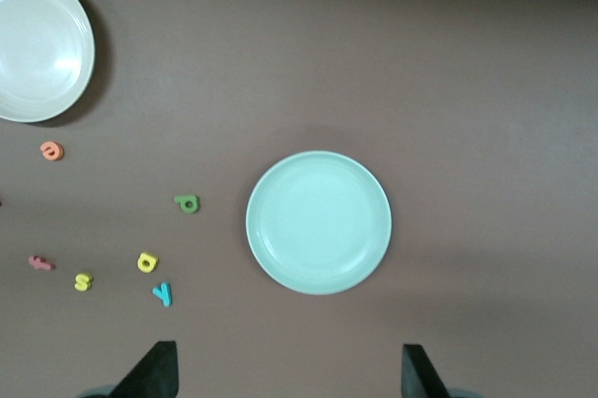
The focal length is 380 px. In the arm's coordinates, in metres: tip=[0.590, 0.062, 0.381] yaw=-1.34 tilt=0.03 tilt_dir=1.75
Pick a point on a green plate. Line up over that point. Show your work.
Green plate: pixel (318, 223)
Going straight down, the gripper lands at: (315, 224)
Gap right in the image ≈ 0.005 m
Gap up in the image ≈ 0.002 m
Image right, in the arm's axes = (cos(yaw), sin(yaw)) = (cos(-1.34), sin(-1.34)) = (0.229, -0.973)
Image up, in the arm's axes = (-sin(yaw), cos(yaw)) = (0.973, 0.229)
Move = gap right * image right + gap up * image up = 0.005 * (0.229, -0.973) + 0.002 * (0.973, 0.229) = (0.003, -0.004) m
New position = tip + move = (0.590, 0.062) + (0.003, -0.004) = (0.593, 0.058) m
Distance to move = sqrt(0.003^2 + (-0.004)^2) = 0.005 m
Lined up to begin with (within 0.02 m)? 0.005 < 0.02, so yes
